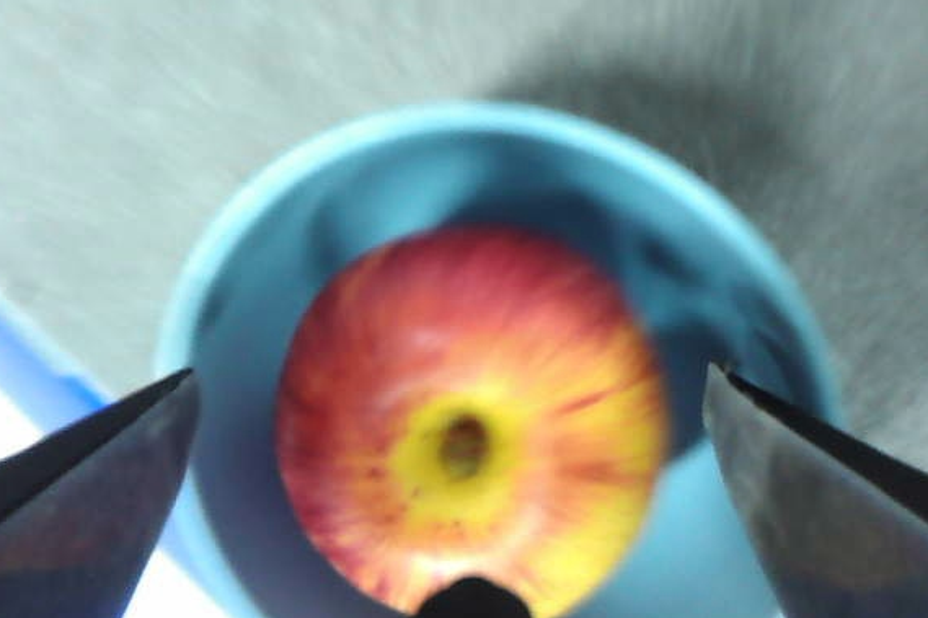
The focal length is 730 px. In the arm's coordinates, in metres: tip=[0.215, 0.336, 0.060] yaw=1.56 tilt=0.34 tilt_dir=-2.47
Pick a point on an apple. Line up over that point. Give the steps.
Apple: pixel (473, 414)
Going straight down, the gripper lands at: (462, 387)
Gap right in the picture ≈ 0.004 m
Gap up in the picture ≈ -0.002 m
Picture right, in the arm's axes = (cos(yaw), sin(yaw)) = (cos(1.56), sin(1.56)) = (0.011, 1.000)
Picture up, in the arm's axes = (-sin(yaw), cos(yaw)) = (-1.000, 0.011)
Move = gap right · picture right + gap up · picture up = 0.004 · (0.011, 1.000) + (-0.002) · (-1.000, 0.011) = (0.002, 0.004) m
New position = tip + move = (0.215, 0.336) + (0.002, 0.004) = (0.217, 0.340) m
Distance to move = √(0.002² + 0.004²) = 0.004 m
Lined up already (within 0.02 m)? 0.004 < 0.02, so yes
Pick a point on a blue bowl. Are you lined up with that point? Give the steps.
Blue bowl: pixel (713, 295)
Going straight down, the gripper lands at: (462, 387)
Gap right in the picture ≈ 0.045 m
Gap up in the picture ≈ 0.015 m
Picture right, in the arm's axes = (cos(yaw), sin(yaw)) = (cos(1.56), sin(1.56)) = (0.011, 1.000)
Picture up, in the arm's axes = (-sin(yaw), cos(yaw)) = (-1.000, 0.011)
Move = gap right · picture right + gap up · picture up = 0.045 · (0.011, 1.000) + 0.015 · (-1.000, 0.011) = (-0.015, 0.045) m
New position = tip + move = (0.215, 0.336) + (-0.015, 0.045) = (0.200, 0.381) m
Distance to move = √((-0.015)² + 0.045²) = 0.047 m
Lined up (within 0.02 m)? 0.047 ≥ 0.02, so no
